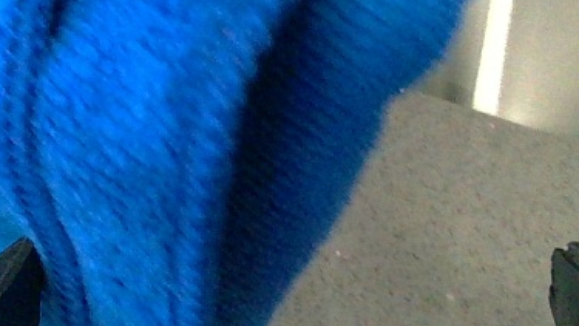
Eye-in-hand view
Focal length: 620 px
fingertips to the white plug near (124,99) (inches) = not in frame
